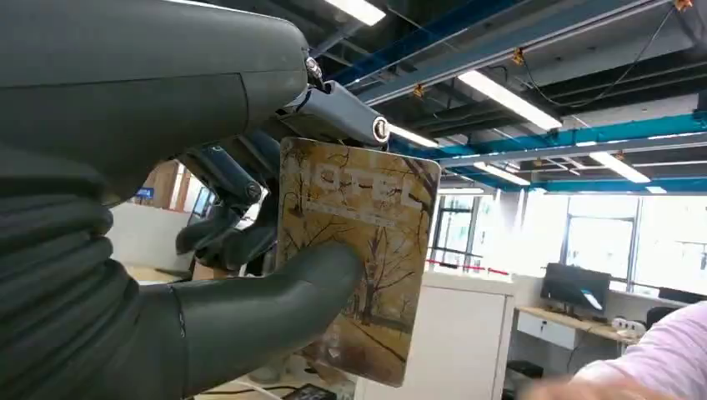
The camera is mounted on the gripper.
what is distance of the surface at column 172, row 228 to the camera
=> 143.0 centimeters
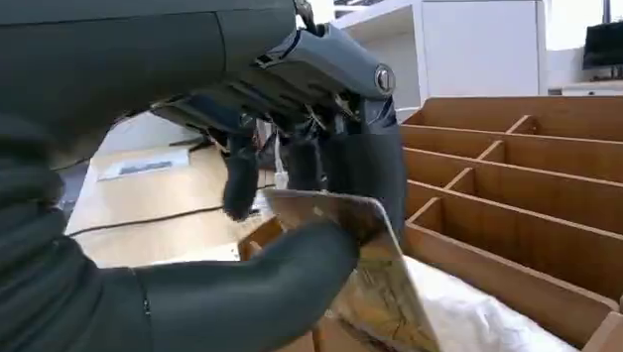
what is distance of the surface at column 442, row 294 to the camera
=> 15.6 centimeters
